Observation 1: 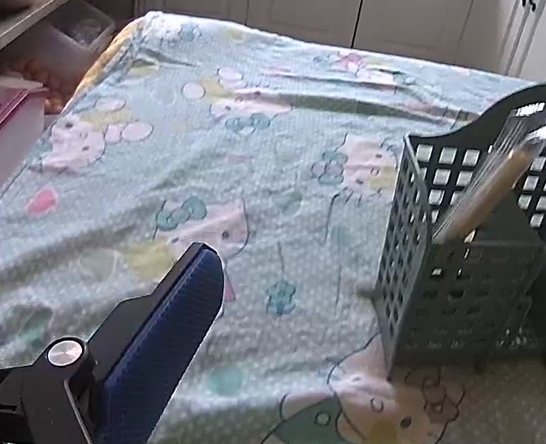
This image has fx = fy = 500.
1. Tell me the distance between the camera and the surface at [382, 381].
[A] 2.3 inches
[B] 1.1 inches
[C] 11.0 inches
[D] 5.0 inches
[C] 11.0 inches
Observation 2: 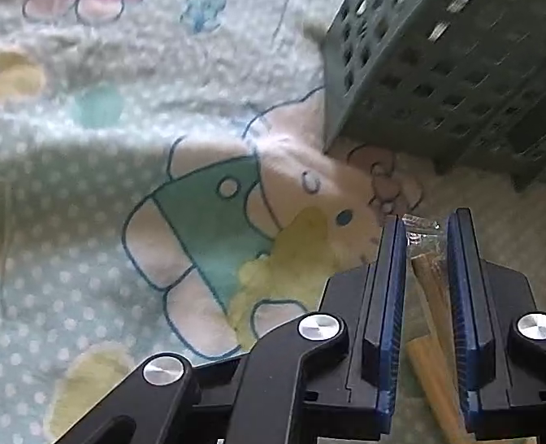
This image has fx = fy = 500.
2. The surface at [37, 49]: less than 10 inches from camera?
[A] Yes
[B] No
[A] Yes
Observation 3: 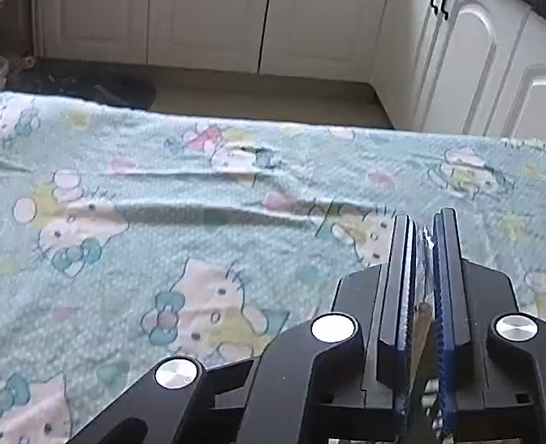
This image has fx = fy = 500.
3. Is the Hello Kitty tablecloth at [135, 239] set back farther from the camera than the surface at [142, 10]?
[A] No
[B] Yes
[A] No
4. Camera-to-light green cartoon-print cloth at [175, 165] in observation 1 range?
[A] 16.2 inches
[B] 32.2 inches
[A] 16.2 inches
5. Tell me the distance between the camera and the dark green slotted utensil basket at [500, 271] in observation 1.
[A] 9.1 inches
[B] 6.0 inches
[A] 9.1 inches
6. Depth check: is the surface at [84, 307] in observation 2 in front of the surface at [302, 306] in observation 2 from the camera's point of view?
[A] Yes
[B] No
[A] Yes
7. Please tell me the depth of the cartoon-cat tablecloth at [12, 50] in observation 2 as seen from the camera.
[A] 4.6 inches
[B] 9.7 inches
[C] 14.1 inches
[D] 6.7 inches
[D] 6.7 inches
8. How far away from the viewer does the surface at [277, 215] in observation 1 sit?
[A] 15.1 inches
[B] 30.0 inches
[A] 15.1 inches
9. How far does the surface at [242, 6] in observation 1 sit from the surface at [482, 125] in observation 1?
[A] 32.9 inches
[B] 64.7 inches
[B] 64.7 inches
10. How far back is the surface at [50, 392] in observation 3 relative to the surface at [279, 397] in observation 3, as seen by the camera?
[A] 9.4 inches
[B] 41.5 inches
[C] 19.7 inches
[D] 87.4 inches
[A] 9.4 inches
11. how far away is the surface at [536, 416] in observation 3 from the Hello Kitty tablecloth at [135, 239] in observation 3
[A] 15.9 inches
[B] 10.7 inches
[A] 15.9 inches
